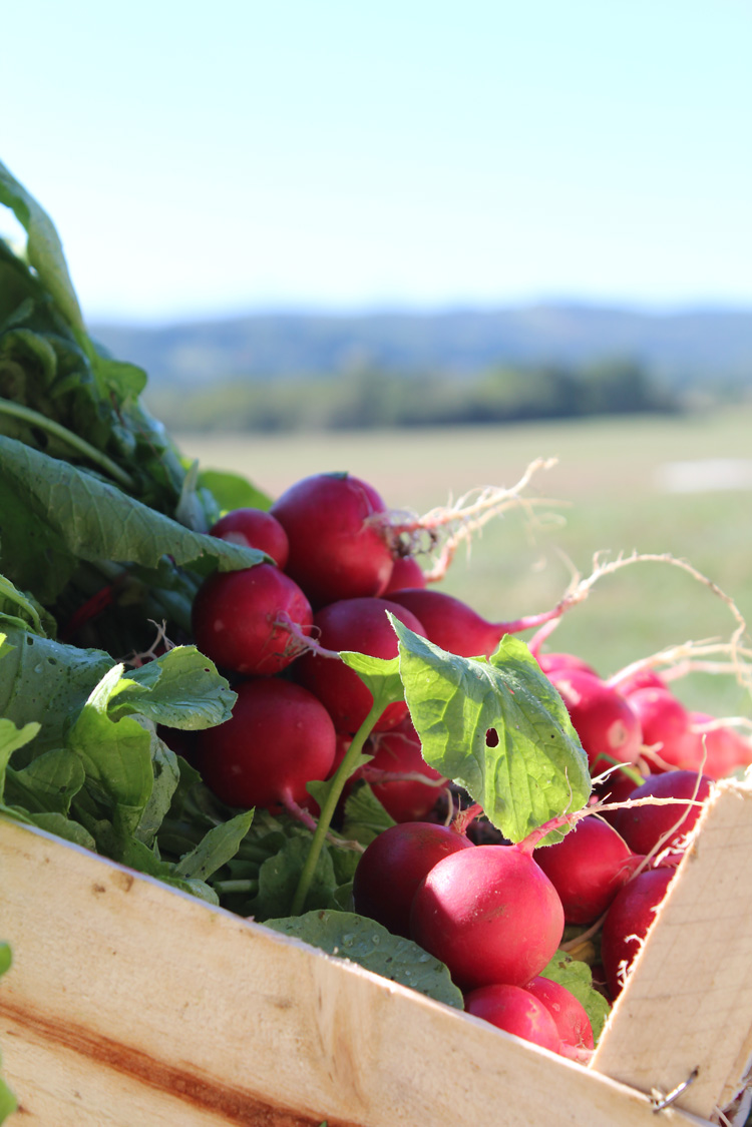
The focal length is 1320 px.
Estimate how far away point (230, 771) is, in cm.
29.1
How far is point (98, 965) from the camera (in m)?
0.218
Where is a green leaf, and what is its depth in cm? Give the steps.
Pixel: (496, 730)
Edges: (390, 615), (567, 809)
Size in the image = √((567 − 390)² + (809 − 615)²) = 263 px
Physical size ≈ 4.8 cm
Distance from the camera = focal length × physical size ÷ size in the image = 1320 × 4.8 ÷ 263 = 24.1 cm
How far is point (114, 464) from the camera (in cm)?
33.8
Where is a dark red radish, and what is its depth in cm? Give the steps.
Pixel: (488, 917)
Edges: (415, 894), (560, 938)
Size in the image = √((560 − 415)² + (938 − 894)²) = 152 px
Physical size ≈ 2.8 cm
Distance from the camera = focal length × physical size ÷ size in the image = 1320 × 2.8 ÷ 152 = 24.3 cm
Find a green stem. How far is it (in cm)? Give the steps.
Pixel: (333, 802)
Edges: (290, 913), (378, 696)
Size in the image = √((378 − 290)² + (913 − 696)²) = 234 px
Physical size ≈ 4.7 cm
Distance from the camera = focal length × physical size ÷ size in the image = 1320 × 4.7 ÷ 234 = 26.5 cm
